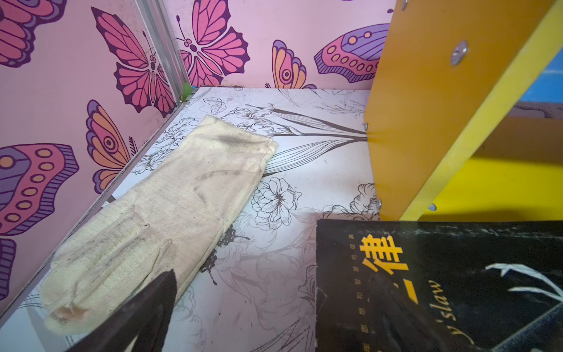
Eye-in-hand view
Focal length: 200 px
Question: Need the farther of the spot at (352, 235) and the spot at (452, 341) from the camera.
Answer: spot at (352, 235)

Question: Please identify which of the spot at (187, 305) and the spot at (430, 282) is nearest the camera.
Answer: spot at (430, 282)

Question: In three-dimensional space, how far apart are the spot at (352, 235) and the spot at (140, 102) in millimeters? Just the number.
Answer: 404

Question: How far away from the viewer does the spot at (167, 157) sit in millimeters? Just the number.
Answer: 269

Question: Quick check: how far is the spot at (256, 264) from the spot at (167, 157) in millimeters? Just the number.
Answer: 184

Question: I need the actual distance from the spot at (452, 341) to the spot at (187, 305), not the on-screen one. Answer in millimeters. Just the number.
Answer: 168

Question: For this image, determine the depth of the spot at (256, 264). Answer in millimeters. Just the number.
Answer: 178

